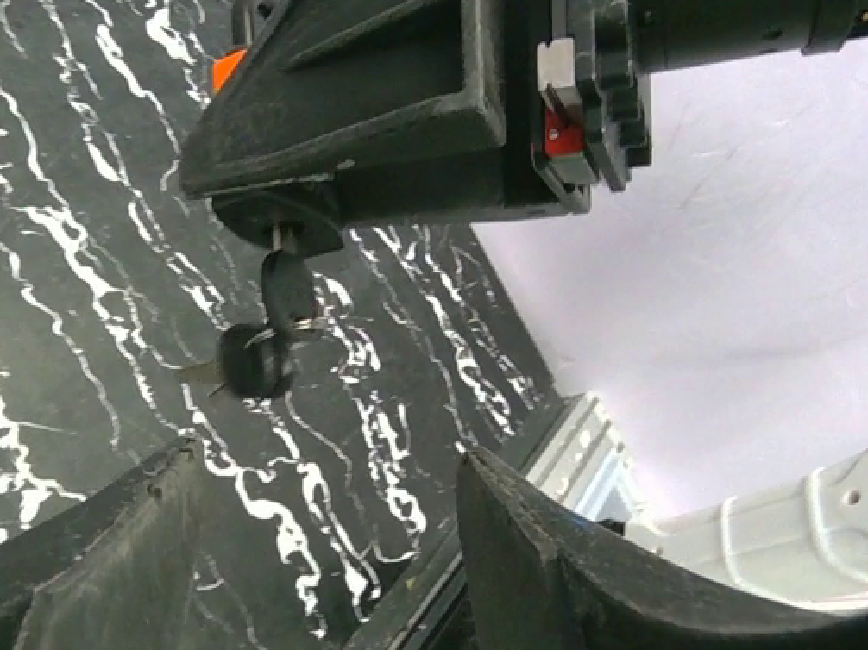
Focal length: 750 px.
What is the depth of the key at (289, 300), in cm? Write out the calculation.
True size ≈ 2.6 cm
Opposite edges: (280, 250), (297, 338)
Apparent size = sqrt((297 - 280)^2 + (338 - 250)^2) = 90 px
Depth = focal length * true size / apparent size = 750 * 2.6 / 90 = 21.7 cm
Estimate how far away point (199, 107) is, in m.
0.529
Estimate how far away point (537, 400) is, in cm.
71.9
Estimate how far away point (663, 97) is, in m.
0.608
